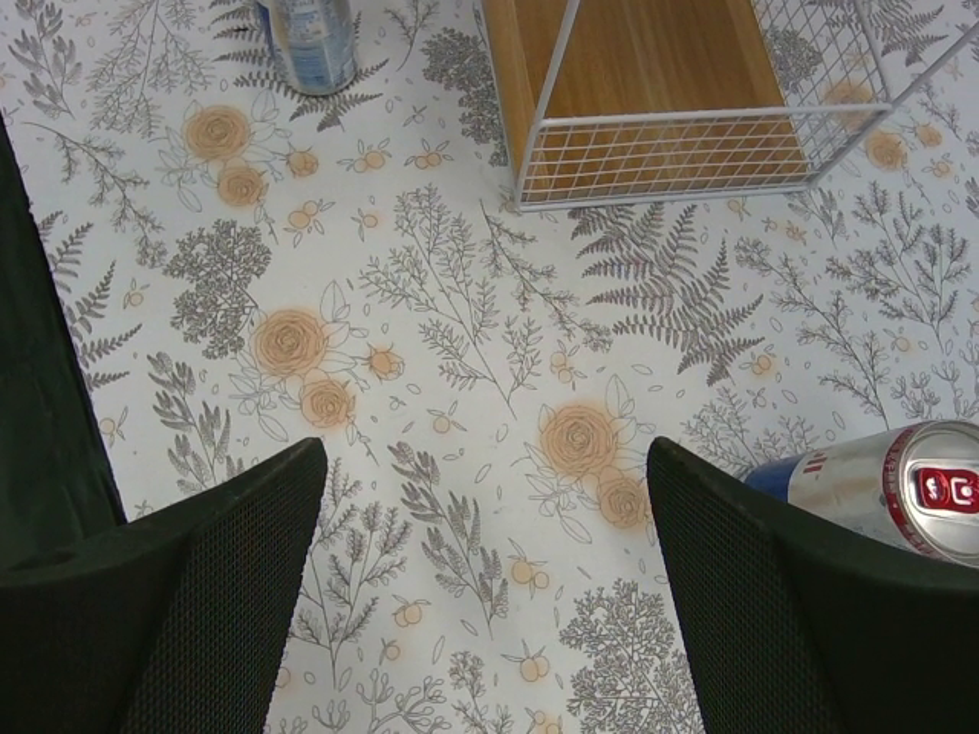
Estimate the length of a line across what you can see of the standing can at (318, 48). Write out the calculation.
Actual size: about 5.0 cm
Opposite edges: (269, 48), (355, 48)
Size in pixels = 355 - 269 = 86 px
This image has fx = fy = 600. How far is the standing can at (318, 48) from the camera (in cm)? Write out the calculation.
Depth = focal length * actual size / size in pixels = 600 * 5.0 / 86 = 34.9 cm
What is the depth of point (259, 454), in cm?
32.0
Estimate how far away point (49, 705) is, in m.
0.06
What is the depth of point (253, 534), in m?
0.11
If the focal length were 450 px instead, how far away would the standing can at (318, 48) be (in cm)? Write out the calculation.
Depth = focal length * actual size / size in pixels = 450 * 5.0 / 86 = 26.2 cm
